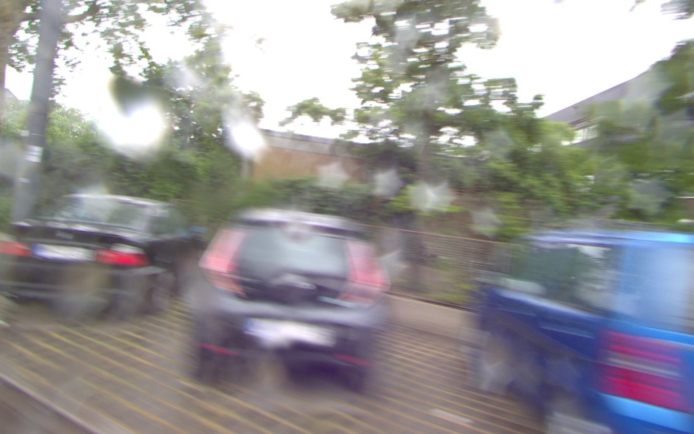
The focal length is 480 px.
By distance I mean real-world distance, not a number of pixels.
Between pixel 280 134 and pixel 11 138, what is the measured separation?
10106 millimetres

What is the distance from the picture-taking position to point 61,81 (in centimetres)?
1724

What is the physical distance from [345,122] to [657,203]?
1165 cm

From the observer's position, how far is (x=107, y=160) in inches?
589

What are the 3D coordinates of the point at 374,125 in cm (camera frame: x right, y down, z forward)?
(95, -300, 1653)

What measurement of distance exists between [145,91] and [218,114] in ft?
69.0

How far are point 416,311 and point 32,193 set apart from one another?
26.7ft

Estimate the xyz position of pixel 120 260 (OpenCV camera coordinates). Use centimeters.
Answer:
(-247, 45, 530)

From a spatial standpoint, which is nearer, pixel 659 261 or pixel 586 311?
pixel 659 261

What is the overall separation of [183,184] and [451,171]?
30.1 ft

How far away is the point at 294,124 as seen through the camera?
19338 millimetres

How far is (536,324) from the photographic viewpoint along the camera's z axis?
12.2ft

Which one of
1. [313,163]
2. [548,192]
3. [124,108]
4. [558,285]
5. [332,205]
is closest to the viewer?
[558,285]

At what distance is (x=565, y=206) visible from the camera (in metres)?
18.0

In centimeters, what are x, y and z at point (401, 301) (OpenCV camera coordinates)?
(101, 151, 894)

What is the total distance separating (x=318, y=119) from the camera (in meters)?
17.6

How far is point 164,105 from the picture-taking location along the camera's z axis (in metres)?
31.5

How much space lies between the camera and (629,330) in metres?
2.62

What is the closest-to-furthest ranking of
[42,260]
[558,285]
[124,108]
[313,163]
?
[558,285] → [42,260] → [313,163] → [124,108]

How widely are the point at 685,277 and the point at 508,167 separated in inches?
552

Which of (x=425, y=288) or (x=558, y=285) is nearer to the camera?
(x=558, y=285)

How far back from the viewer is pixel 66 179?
1612cm
